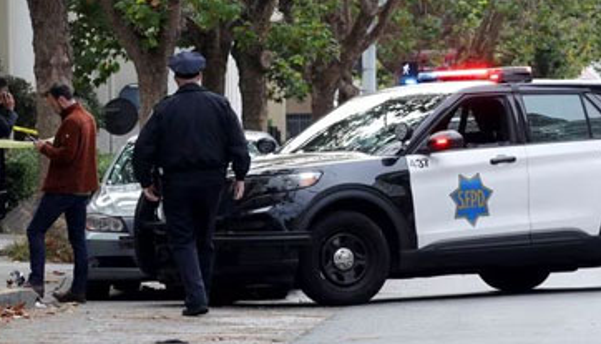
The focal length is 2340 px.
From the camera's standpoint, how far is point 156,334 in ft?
49.4

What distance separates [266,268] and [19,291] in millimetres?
1932

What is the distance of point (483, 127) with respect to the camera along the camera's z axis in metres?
18.3

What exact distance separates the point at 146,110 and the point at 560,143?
31.1 ft

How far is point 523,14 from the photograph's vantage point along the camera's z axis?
5310cm

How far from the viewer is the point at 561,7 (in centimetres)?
5327

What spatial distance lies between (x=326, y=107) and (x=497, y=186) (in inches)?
828

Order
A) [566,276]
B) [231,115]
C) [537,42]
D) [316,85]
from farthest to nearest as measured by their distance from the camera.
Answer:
[537,42] → [316,85] → [566,276] → [231,115]

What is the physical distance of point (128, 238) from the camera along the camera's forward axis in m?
19.1

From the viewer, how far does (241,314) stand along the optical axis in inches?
666

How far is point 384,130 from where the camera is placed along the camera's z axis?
59.6 feet

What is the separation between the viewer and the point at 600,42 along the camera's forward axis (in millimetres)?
57043

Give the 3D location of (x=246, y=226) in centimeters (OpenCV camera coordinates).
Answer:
(-40, 41, 1737)

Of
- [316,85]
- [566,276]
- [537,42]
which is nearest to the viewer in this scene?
[566,276]

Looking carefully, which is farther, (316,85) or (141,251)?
(316,85)

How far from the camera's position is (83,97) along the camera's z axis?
41.4m

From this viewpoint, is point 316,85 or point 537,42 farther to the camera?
point 537,42

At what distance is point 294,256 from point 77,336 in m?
2.61

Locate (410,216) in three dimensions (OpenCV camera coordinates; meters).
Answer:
(0.83, 0.34, 17.69)

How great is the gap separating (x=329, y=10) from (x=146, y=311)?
76.3ft

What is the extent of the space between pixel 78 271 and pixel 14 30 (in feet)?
89.7

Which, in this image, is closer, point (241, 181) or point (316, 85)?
point (241, 181)

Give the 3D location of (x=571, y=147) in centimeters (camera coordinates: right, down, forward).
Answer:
(213, -20, 1847)
